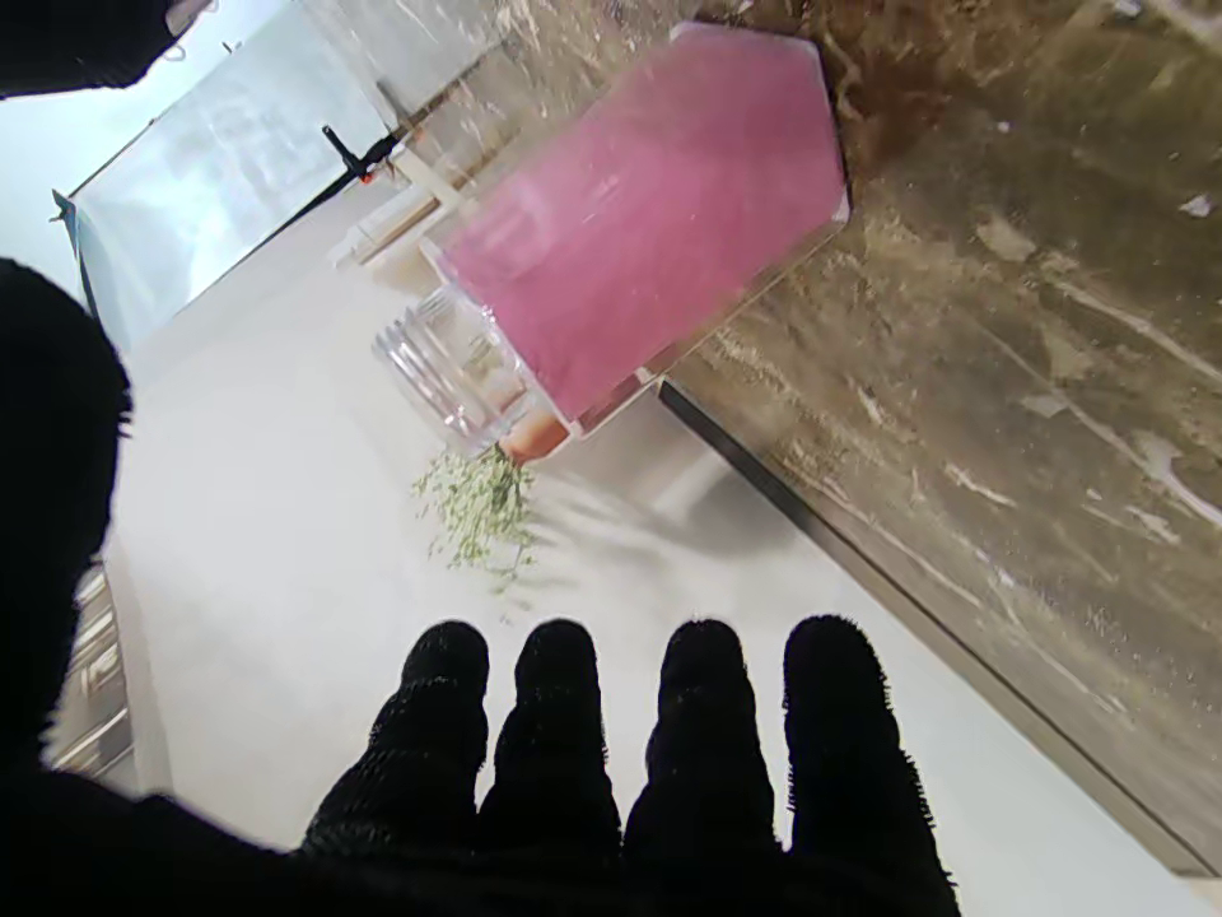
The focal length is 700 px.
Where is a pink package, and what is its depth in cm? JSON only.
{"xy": [682, 192], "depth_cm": 17.7}
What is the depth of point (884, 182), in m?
0.18
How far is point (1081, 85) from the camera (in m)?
0.12
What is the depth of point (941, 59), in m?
0.14
